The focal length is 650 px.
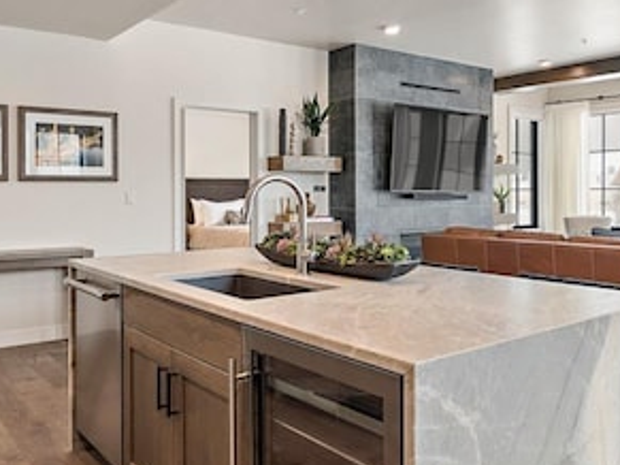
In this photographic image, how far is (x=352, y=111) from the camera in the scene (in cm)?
673

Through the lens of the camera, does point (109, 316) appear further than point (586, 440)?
Yes

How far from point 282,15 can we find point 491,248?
2652mm

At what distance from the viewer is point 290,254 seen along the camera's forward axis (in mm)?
2613

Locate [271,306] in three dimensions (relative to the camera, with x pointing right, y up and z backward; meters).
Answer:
(-0.11, -0.20, -1.82)

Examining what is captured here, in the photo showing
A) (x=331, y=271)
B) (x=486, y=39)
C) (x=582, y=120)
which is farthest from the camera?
(x=582, y=120)

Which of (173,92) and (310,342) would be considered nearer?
(310,342)

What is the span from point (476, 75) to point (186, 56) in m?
3.79

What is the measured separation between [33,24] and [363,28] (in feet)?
9.44

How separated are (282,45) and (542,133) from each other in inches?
195

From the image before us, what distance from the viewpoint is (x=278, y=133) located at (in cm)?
659

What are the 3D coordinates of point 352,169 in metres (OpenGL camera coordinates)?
(0.44, 0.66, -6.77)

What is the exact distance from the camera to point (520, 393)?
1.47m

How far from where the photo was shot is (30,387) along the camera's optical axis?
4.10 m

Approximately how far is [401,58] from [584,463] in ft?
19.8

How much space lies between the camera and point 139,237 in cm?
574

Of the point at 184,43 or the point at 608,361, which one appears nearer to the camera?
the point at 608,361

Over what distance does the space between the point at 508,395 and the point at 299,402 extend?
501mm

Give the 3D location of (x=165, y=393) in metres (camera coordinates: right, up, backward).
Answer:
(-0.48, -0.53, -2.18)

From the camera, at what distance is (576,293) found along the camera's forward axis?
2044mm

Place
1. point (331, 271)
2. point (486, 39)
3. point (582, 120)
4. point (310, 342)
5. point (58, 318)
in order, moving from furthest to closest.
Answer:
1. point (582, 120)
2. point (486, 39)
3. point (58, 318)
4. point (331, 271)
5. point (310, 342)

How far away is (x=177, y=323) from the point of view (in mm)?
2103

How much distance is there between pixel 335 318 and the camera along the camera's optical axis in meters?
1.65
